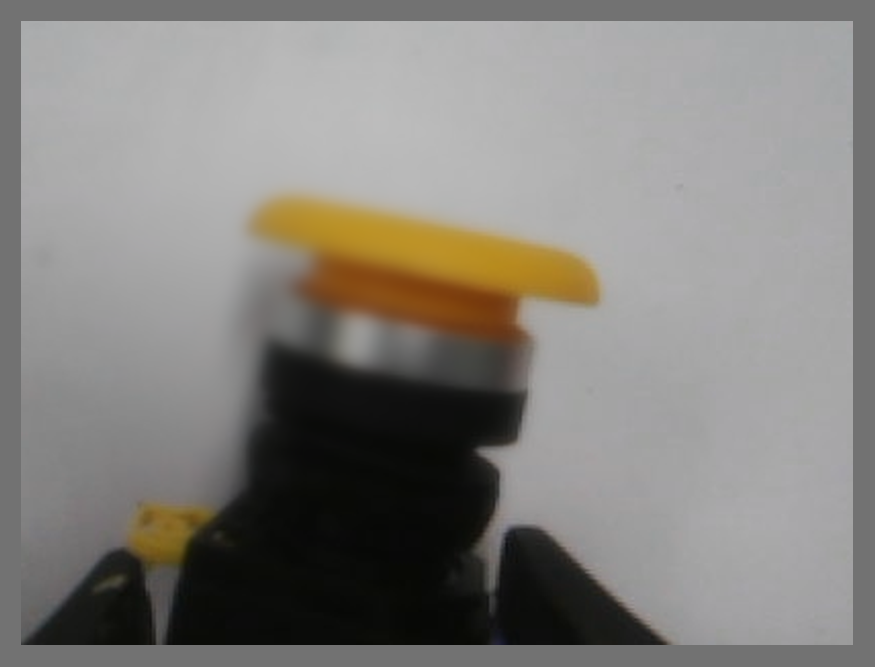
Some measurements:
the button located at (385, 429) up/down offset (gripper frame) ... Up 0.03 meters.
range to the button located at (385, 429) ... 0.10 meters.
